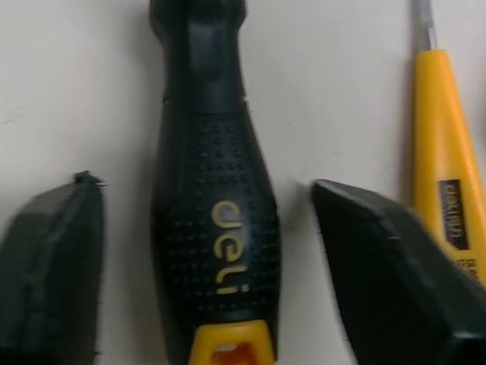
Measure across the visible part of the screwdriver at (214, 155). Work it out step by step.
Actual size ≈ 2.1 cm
Edges: (158, 155), (260, 155)
Size in pixels = 260 - 158 = 102 px
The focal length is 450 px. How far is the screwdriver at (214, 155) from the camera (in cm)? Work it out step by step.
Depth = focal length · actual size / size in pixels = 450 · 2.1 / 102 = 9.3 cm
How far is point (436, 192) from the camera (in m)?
0.10
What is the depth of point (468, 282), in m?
0.06
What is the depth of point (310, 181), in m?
0.11
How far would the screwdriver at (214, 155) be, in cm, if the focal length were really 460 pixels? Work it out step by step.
Depth = focal length · actual size / size in pixels = 460 · 2.1 / 102 = 9.5 cm
